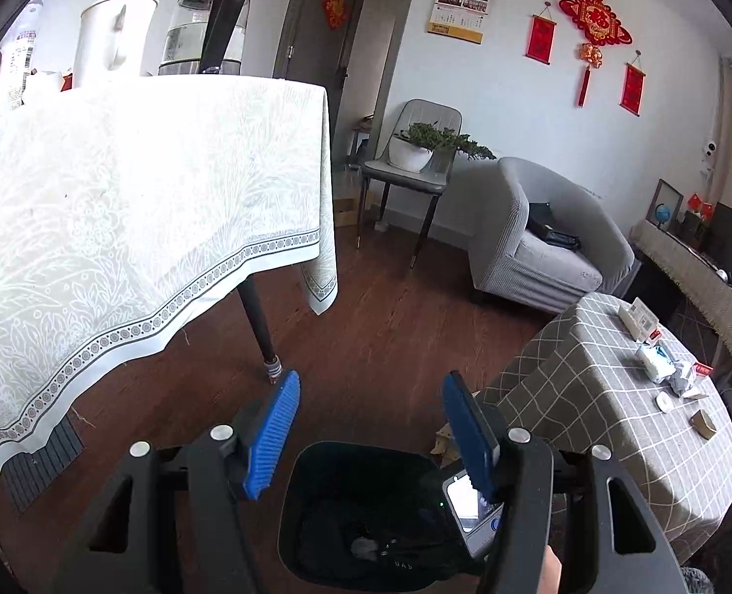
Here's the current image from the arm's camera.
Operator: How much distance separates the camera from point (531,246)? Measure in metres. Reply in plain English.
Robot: I'd estimate 1.061 meters.
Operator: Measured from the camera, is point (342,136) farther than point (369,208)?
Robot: Yes.
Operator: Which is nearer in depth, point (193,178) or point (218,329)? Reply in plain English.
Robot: Point (193,178).
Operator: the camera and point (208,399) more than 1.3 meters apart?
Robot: No.
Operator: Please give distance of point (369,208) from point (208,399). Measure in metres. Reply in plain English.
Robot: About 1.447 meters.
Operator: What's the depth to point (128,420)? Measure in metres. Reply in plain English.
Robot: That's 0.561 meters.
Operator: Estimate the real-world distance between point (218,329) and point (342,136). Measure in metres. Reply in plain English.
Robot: My estimate is 2.372 meters.
